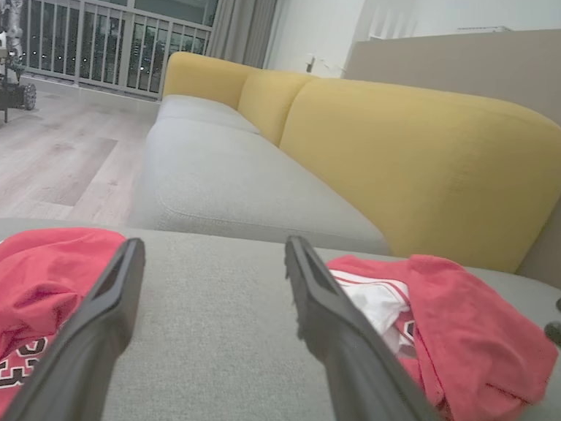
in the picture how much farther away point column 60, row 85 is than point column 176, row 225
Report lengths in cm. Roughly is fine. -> 275 cm
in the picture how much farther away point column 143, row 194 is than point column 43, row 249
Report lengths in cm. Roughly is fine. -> 54 cm
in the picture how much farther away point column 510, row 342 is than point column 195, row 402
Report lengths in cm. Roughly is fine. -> 9 cm
